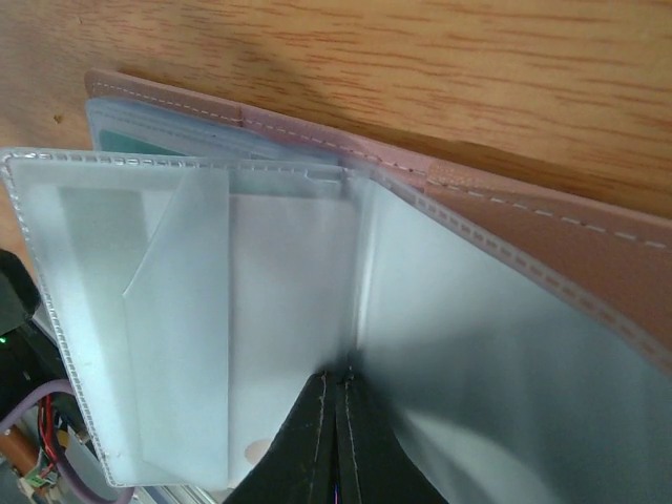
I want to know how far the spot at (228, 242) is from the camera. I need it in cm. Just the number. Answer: 7.1
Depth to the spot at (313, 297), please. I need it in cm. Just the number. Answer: 7.8
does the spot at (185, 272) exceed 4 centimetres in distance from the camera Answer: Yes
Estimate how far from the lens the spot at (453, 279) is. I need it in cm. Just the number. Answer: 6.5
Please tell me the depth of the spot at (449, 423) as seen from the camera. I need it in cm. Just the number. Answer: 7.4
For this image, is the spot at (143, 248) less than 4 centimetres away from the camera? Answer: No
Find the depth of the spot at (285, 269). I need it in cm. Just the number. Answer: 7.5
